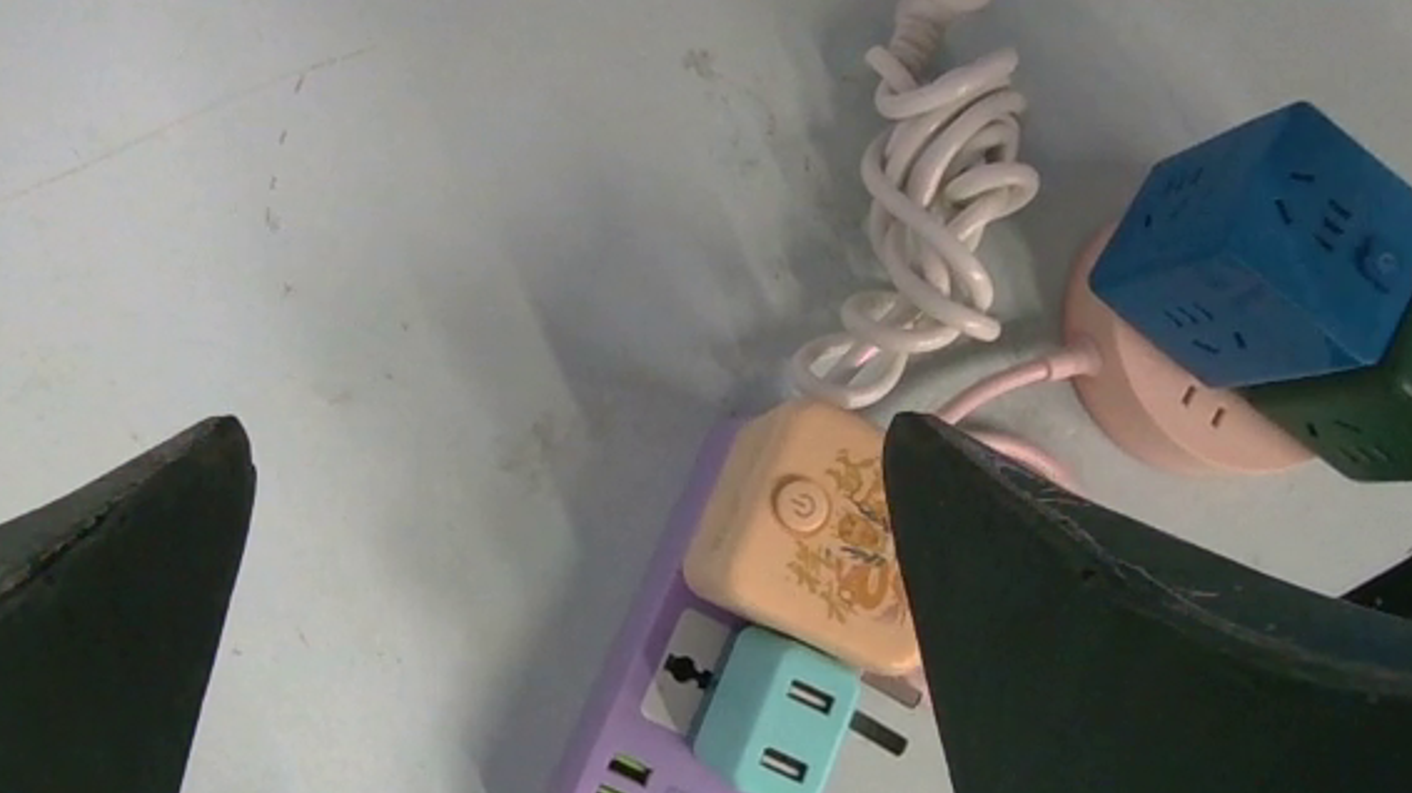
Prompt: Turning the picture 90 degrees clockwise into portrait, which half would hold the blue socket cube at x=1263, y=263, the bottom or top?
A. bottom
B. top
Response: A.

Prompt: To get the blue socket cube at x=1263, y=263 more centred, should the arm rotate the camera a bit right?
A. yes
B. no
Response: A.

